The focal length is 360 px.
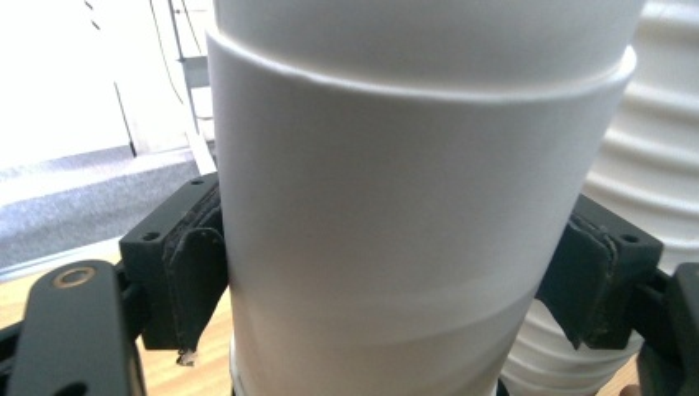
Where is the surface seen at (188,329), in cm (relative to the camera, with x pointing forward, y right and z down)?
(7.7, -3.5, 2.8)

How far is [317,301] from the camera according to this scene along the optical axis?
6.1 cm

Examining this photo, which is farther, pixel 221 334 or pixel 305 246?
pixel 221 334

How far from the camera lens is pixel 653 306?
6.7cm

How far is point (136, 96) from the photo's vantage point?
80.26 inches

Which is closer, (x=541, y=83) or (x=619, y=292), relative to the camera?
(x=541, y=83)

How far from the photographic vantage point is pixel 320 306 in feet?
0.20

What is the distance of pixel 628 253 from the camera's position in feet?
0.22

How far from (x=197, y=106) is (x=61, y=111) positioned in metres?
0.63

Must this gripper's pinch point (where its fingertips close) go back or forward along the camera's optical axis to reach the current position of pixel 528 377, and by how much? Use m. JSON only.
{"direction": "forward", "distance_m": 0.047}

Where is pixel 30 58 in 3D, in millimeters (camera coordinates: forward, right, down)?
(1412, -1266, -554)

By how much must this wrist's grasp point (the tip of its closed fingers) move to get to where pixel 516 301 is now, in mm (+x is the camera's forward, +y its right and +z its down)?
(-43, 23, 18)

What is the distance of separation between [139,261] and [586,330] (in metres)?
0.09

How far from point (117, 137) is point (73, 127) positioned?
0.17m

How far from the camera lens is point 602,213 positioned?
8.1cm

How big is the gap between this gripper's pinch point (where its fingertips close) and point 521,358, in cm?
10.3

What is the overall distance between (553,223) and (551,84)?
0.03m

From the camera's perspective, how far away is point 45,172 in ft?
4.62

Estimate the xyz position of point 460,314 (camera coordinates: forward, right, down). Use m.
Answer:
(0.062, 0.019, 0.020)

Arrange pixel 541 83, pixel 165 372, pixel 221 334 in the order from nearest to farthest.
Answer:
1. pixel 541 83
2. pixel 165 372
3. pixel 221 334

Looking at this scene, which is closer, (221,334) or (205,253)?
(205,253)

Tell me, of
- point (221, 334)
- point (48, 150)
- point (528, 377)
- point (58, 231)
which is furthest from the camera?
point (48, 150)

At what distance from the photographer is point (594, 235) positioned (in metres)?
0.07

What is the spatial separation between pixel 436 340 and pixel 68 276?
0.07 metres

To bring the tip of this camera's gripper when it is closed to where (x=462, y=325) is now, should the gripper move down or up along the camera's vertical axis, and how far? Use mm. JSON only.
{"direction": "down", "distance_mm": 21}

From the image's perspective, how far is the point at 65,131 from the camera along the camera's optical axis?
4.863ft

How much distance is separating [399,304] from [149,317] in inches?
2.02
